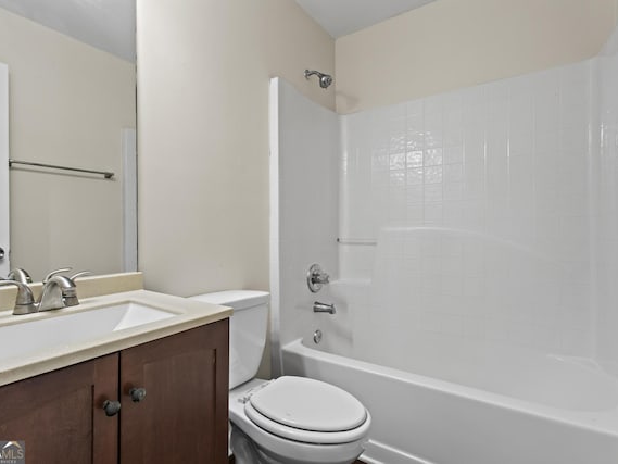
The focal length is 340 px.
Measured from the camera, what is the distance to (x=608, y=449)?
1079mm

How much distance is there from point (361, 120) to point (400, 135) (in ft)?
1.03

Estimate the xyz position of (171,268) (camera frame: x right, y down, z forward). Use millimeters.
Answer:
(-570, 153, 1382)

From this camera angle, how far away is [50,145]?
1066 millimetres

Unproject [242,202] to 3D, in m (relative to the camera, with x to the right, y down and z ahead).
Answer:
(-0.34, -0.15, 1.71)

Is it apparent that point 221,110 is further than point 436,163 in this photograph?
No

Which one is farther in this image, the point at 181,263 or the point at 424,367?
the point at 424,367

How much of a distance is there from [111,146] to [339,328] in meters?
1.69

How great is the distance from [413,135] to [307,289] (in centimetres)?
118

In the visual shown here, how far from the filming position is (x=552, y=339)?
1741mm

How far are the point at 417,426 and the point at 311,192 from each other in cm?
134

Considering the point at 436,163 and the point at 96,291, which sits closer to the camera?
the point at 96,291

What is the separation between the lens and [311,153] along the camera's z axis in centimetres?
212

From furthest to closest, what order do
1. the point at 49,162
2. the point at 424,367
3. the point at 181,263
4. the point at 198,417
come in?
the point at 424,367, the point at 181,263, the point at 49,162, the point at 198,417

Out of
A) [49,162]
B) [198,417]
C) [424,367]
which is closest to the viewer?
[198,417]

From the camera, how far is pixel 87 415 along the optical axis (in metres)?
0.67

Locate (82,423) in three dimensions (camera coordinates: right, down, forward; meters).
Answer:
(-0.45, 0.38, 0.66)

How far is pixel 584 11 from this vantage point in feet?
5.68

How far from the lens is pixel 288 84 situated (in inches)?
75.3

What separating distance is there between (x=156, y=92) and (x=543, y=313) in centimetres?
212

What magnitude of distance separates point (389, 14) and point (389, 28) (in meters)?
0.08

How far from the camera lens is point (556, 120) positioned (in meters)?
1.75

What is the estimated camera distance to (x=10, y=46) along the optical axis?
38.8 inches
